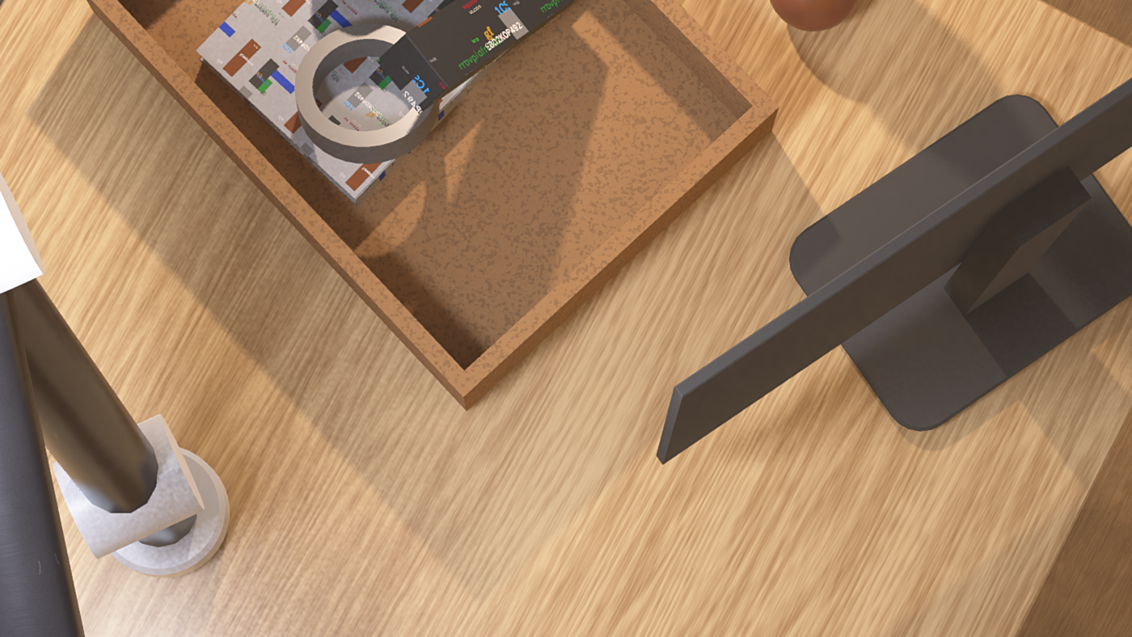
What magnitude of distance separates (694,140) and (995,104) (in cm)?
21.9

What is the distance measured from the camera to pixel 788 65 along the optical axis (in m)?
2.191

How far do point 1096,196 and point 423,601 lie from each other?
0.561 m

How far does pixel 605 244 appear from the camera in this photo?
2.093 meters

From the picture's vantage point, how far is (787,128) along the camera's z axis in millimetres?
2184

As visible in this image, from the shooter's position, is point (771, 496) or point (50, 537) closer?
point (50, 537)

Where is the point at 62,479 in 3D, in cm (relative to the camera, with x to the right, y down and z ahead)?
(-32.1, 10.3, 192.7)

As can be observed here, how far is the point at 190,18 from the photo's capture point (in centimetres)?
219.3

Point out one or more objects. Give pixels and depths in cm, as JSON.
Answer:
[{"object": "monitor", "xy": [965, 303], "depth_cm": 211.9}]

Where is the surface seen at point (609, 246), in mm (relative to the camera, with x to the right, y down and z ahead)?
(30, -50, 2093)

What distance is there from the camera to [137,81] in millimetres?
2188

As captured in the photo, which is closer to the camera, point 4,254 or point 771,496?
point 4,254

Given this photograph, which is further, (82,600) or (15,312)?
(82,600)

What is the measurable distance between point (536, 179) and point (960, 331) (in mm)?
322

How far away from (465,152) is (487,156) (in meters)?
0.016

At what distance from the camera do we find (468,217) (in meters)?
2.170

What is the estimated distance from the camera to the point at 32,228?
217.1 centimetres

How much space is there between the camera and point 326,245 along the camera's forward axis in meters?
2.093
